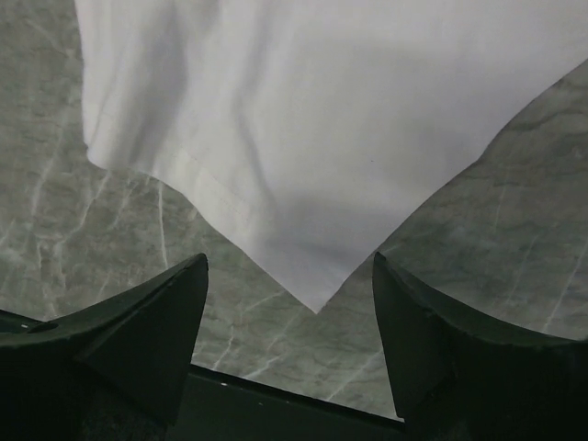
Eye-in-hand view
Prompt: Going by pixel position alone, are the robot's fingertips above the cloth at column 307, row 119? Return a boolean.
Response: False.

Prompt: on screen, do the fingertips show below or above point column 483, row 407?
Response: In the shot, the fingertips are above point column 483, row 407.

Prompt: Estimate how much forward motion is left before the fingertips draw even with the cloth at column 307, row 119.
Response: Looks like 5.5 centimeters.

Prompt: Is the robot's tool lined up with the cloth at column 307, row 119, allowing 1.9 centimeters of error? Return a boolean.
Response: False

